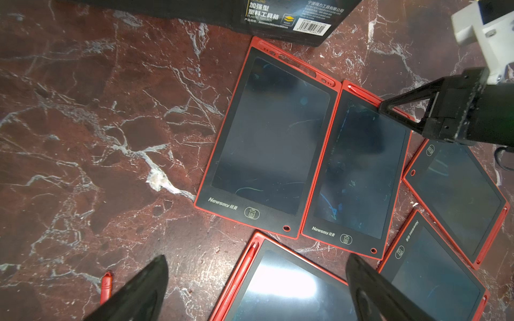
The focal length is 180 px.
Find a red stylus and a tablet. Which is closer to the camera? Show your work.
Red stylus: at (108, 280), depth ≈ 19.3 cm
Tablet: at (256, 186), depth ≈ 23.3 cm
Comparison: 19.3 < 23.3
Closer: red stylus
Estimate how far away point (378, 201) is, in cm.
27.7
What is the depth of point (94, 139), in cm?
19.8
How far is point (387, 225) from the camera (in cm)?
27.8
